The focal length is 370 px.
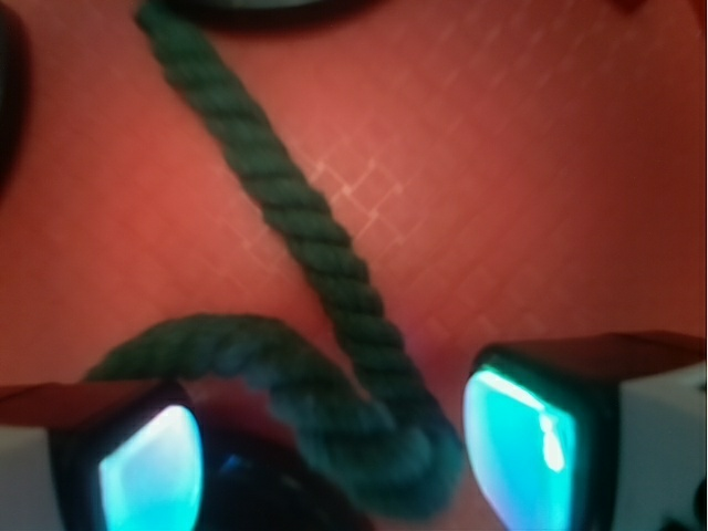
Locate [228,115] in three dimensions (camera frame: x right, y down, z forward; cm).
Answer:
(-2.4, -3.5, 8.1)

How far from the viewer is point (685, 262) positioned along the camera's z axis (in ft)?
0.29

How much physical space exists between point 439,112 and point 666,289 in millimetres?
74

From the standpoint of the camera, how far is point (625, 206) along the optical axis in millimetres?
87

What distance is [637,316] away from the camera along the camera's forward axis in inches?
3.41

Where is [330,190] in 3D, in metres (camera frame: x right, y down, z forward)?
(-0.001, -0.019, 0.085)

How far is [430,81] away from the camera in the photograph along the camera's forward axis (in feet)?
0.28

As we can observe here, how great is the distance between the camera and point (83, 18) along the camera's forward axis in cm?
8.4

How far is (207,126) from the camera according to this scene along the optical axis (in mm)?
83

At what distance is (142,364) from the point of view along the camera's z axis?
7.4 cm

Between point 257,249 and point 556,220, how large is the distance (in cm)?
7.2

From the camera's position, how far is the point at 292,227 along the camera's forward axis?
8.1 centimetres

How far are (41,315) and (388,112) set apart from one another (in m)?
0.10

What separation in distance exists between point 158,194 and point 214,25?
0.140ft

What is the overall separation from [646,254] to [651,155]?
0.085 ft

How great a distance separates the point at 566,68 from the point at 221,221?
94mm

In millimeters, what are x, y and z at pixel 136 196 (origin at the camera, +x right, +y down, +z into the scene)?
(-47, -18, 84)

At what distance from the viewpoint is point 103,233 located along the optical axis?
0.08 m
